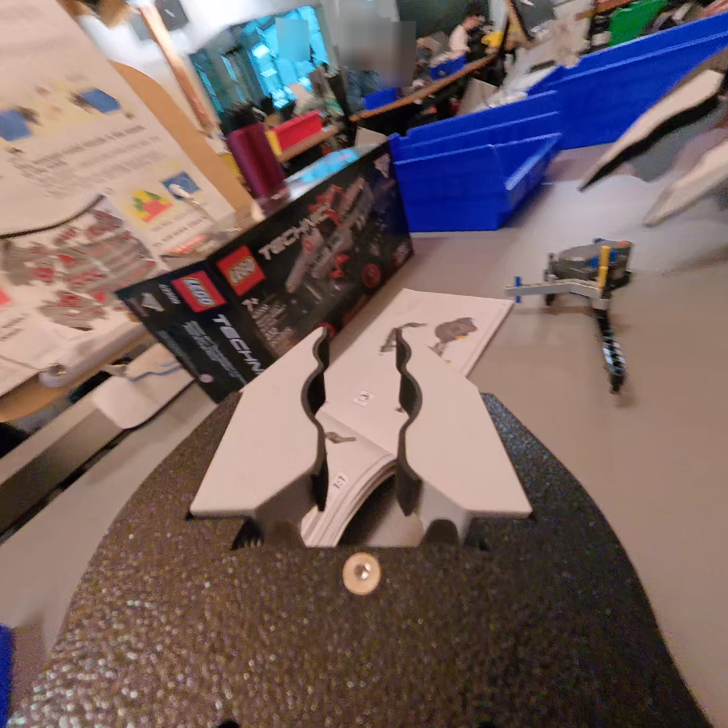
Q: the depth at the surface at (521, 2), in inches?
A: Depth: 30.7 inches.
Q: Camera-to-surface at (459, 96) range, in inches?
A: Somewhere near 134.7 inches.
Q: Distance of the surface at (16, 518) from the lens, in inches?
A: The camera is 11.8 inches from the surface at (16, 518).
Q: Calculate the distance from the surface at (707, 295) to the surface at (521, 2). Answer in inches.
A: Just about 40.9 inches.
